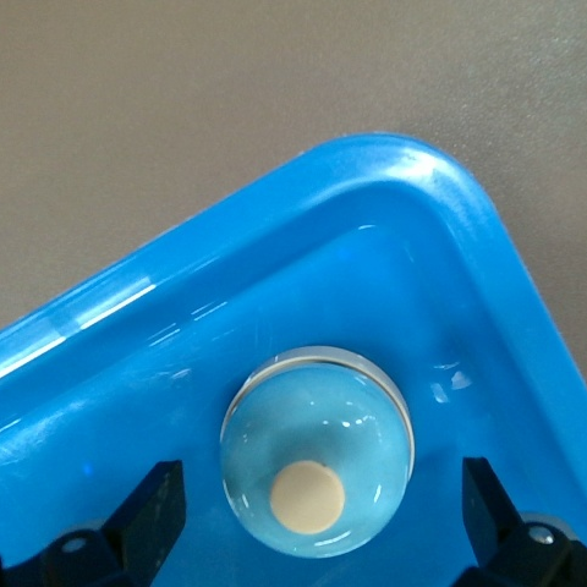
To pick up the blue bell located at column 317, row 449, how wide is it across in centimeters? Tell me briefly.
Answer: Best guess: 6.0 cm.
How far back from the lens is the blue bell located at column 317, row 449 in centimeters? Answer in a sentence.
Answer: That's 13.2 cm.
